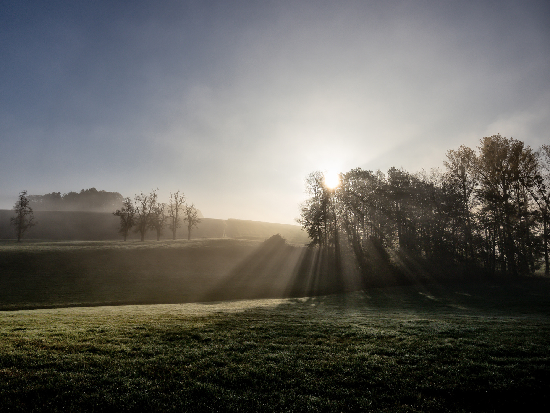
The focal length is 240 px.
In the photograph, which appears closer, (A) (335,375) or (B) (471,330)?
(A) (335,375)

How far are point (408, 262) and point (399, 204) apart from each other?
12562 mm

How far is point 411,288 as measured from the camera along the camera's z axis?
124 ft

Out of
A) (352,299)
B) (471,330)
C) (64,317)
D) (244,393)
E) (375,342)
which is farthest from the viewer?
(352,299)

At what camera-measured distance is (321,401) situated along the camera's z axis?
6193mm

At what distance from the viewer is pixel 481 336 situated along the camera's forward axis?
11.7 meters

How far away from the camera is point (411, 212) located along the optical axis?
164 ft

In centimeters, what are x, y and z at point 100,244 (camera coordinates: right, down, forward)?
(-4199, 931, 5706)

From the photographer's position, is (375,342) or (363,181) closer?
(375,342)

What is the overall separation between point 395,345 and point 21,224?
93514 millimetres

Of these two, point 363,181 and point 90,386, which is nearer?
point 90,386

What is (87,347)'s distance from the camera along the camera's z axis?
937 cm

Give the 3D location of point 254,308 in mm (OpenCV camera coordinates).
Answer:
(-1924, 9514, 22634)

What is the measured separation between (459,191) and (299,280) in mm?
35343

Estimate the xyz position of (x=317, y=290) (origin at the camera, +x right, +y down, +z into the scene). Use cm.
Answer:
(653, 1305, 3783)

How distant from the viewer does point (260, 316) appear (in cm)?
1782

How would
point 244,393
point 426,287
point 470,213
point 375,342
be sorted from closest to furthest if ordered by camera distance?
point 244,393 → point 375,342 → point 426,287 → point 470,213

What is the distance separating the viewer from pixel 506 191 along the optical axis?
45540mm

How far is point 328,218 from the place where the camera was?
167 feet

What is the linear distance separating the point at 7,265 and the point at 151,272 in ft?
72.6

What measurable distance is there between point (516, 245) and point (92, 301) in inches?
2602

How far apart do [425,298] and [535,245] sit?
2871cm

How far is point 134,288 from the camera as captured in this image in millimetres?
34378
